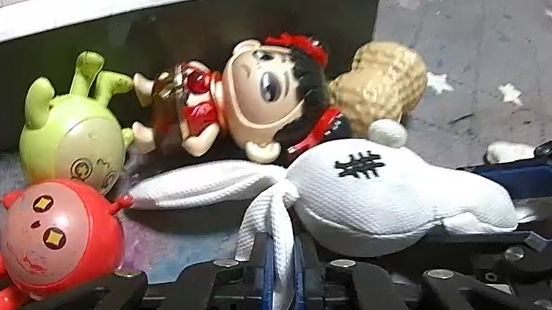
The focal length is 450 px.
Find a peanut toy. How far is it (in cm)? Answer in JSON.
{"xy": [382, 86], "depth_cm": 22.3}
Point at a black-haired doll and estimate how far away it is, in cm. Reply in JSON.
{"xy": [255, 97], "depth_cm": 19.4}
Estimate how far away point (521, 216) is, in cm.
18.8
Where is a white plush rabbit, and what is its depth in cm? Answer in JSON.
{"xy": [376, 194], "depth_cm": 15.8}
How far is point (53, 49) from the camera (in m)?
0.185
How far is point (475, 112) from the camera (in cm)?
27.4
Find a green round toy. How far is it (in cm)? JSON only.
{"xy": [73, 139], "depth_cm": 16.7}
